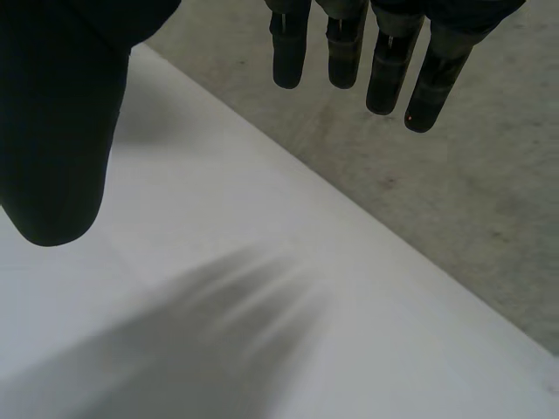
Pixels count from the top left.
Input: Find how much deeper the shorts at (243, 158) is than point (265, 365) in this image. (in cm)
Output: not in the image
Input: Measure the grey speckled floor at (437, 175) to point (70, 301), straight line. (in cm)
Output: 59.2
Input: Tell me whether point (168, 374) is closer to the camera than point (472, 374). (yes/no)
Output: yes
